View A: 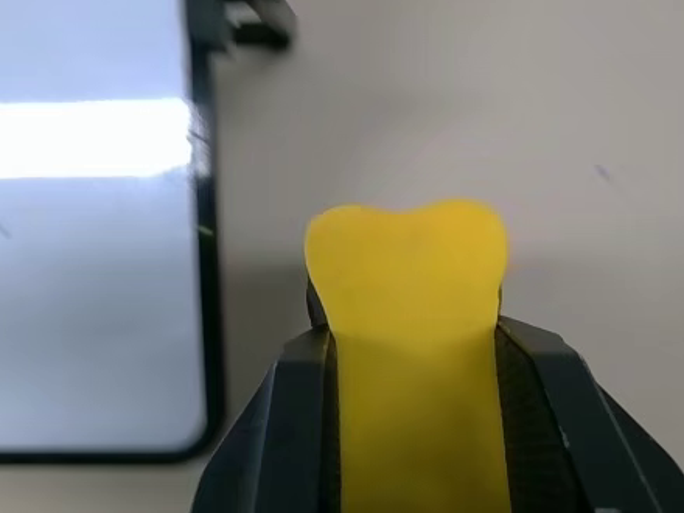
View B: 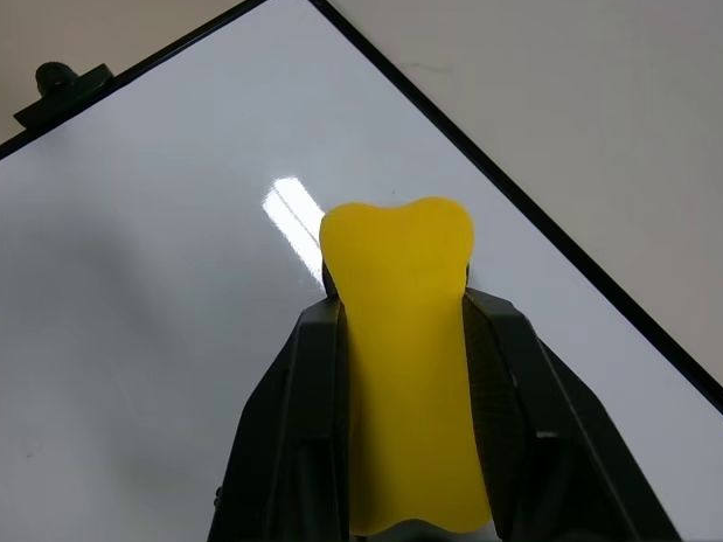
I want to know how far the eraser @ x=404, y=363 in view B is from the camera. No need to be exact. 9 centimetres.
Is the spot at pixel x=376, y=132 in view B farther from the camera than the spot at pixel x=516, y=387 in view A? Yes.
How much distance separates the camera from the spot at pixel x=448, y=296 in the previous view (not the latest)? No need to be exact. 9 centimetres.
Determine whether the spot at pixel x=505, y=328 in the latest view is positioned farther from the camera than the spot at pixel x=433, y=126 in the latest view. No.
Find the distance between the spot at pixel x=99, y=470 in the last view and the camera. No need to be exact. 11 centimetres.
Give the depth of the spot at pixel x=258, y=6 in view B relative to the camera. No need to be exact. 16 centimetres.
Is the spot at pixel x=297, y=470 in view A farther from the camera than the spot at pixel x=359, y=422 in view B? No.
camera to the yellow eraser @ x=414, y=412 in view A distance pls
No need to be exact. 9 centimetres.
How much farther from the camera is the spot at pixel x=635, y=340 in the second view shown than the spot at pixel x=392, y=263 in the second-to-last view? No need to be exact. 2 centimetres.
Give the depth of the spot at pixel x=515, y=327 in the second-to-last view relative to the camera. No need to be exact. 9 centimetres.
